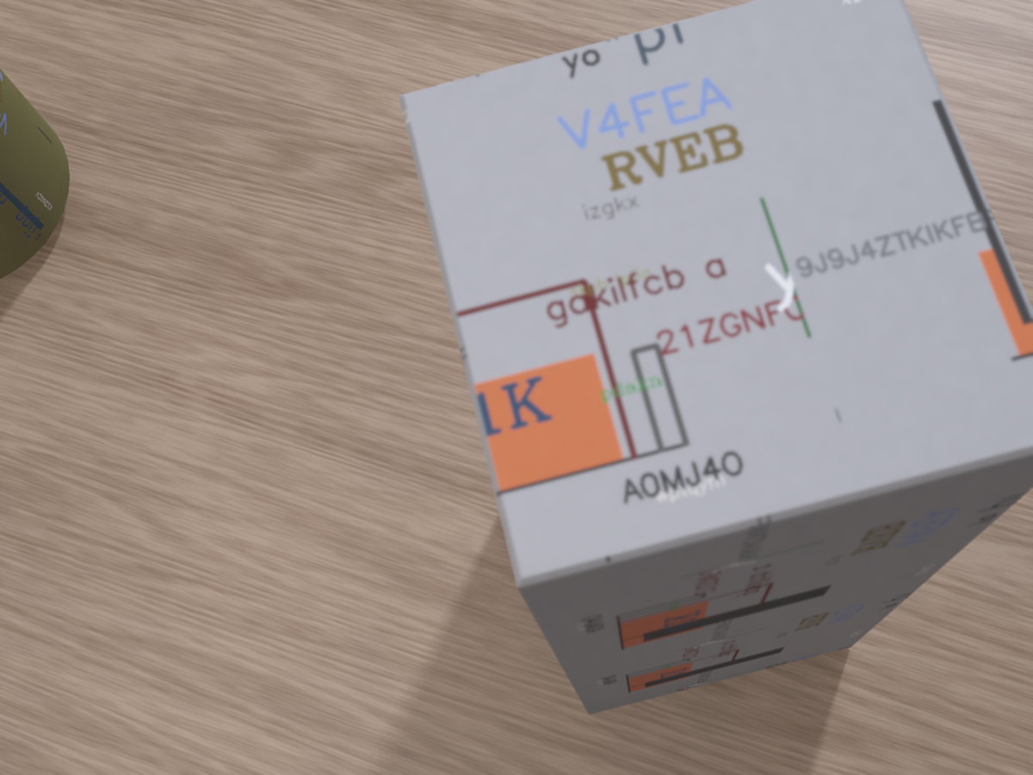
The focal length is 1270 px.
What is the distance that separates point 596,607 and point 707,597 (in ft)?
0.076

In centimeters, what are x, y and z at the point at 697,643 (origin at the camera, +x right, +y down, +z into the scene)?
(3.4, 4.9, 24.0)

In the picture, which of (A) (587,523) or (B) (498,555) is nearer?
(A) (587,523)

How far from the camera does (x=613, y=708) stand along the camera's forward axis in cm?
32.3

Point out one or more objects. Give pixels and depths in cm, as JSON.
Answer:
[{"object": "box", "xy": [726, 334], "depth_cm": 15.6}]

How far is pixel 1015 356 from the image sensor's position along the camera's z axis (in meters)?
0.152

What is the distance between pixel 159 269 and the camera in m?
0.379

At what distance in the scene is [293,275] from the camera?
1.225 feet

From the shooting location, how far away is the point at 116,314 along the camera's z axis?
37.5 centimetres

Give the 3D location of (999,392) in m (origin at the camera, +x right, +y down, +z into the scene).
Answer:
(0.057, 0.001, 0.151)

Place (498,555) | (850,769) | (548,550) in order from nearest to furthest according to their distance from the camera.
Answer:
(548,550)
(850,769)
(498,555)

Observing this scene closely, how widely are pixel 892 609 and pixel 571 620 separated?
11.1cm

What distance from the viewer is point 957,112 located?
0.369 m

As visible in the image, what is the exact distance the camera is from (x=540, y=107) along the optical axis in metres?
0.169

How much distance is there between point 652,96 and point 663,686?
0.174 metres

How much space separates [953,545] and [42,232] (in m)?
0.281

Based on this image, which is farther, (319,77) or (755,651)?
(319,77)

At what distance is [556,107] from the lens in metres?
0.169
